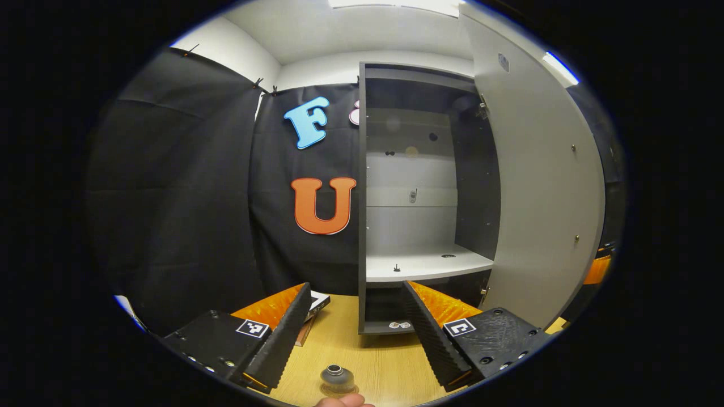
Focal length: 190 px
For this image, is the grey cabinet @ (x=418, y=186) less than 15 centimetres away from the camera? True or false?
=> False
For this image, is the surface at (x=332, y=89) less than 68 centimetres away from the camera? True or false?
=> True
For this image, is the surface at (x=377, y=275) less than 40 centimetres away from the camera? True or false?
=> True
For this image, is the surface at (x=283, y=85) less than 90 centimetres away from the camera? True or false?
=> True
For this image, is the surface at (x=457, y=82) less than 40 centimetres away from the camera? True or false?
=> True
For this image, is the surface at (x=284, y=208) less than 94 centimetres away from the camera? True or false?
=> True
